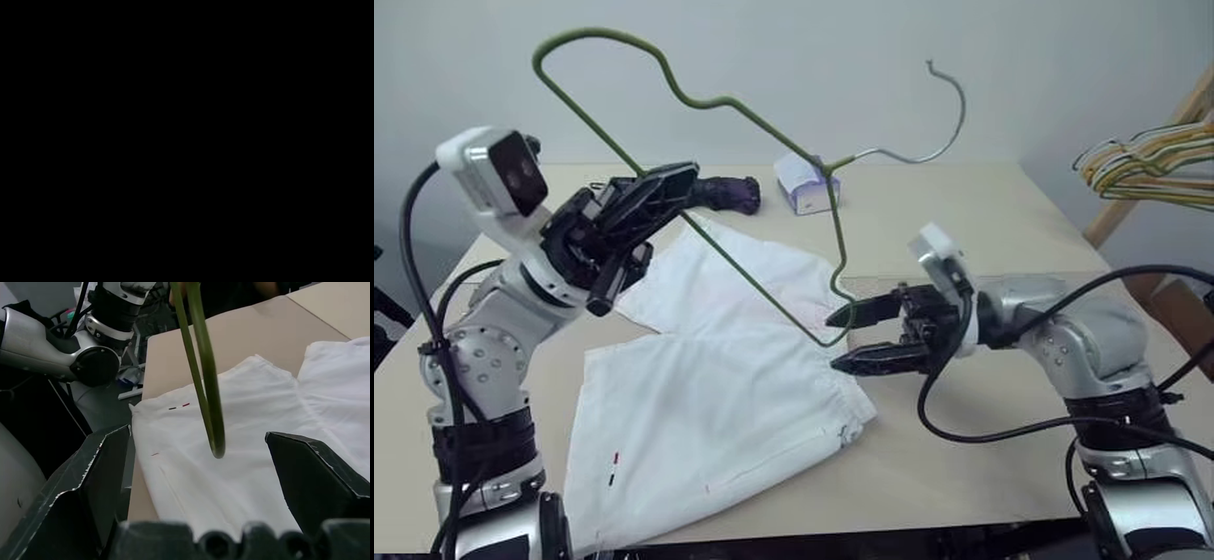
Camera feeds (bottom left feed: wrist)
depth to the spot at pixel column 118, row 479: 8.4 centimeters
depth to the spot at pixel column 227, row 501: 24.3 centimeters
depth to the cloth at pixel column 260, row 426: 30.3 centimeters
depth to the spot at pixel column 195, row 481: 27.1 centimeters
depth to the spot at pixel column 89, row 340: 30.9 centimeters
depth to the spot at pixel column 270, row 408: 31.9 centimeters
